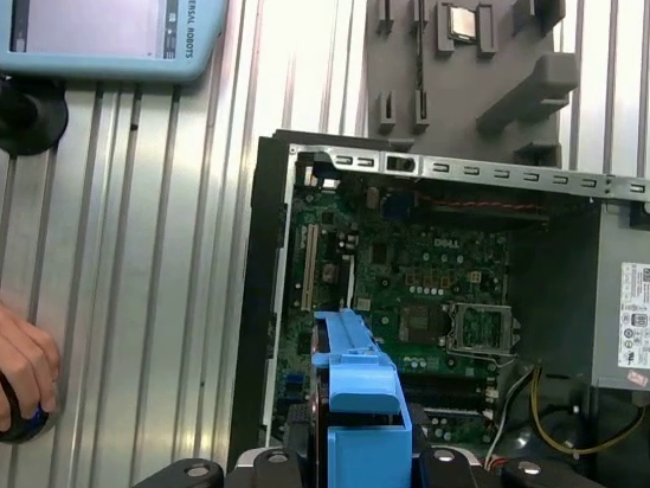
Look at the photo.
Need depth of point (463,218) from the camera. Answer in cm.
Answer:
38.9 centimeters
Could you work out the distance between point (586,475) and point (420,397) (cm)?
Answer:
19.2 centimeters
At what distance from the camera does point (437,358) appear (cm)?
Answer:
47.7 centimeters
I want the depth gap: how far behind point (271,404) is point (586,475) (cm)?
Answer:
15.9 centimeters
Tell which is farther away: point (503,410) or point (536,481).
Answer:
point (503,410)
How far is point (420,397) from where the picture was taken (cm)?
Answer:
46.5 centimeters
